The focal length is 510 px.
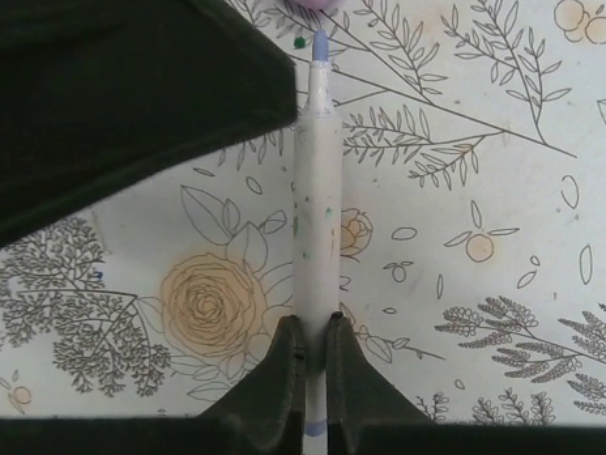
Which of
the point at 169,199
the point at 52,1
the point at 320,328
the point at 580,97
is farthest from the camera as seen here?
the point at 169,199

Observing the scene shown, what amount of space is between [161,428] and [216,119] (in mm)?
63

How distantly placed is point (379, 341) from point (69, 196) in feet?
0.42

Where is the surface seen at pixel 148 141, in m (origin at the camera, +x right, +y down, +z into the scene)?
(-0.024, -0.013, 0.083)

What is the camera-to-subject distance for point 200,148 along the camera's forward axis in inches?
3.50

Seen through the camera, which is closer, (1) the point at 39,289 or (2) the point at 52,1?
(2) the point at 52,1

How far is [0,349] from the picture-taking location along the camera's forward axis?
0.21 metres

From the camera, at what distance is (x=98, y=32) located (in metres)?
0.07

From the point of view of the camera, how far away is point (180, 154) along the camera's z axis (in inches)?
3.43

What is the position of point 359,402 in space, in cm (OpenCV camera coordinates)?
(0.9, 2.9, 8.4)

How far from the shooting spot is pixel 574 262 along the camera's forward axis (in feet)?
0.54

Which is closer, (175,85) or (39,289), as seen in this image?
(175,85)

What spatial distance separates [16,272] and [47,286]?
0.046 feet

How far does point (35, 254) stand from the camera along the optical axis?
0.20 metres

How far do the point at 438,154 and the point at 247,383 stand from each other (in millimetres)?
107

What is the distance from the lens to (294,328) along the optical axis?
13.0 centimetres

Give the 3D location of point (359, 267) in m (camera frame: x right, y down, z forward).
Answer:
(0.020, 0.014, 0.177)

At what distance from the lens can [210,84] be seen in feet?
0.28

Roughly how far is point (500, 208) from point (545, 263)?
0.02 meters

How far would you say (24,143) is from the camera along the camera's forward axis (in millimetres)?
73

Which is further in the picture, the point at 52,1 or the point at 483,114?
the point at 483,114

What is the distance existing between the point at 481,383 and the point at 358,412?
0.11 meters

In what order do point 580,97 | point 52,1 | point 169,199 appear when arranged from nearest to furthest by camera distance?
point 52,1 → point 580,97 → point 169,199
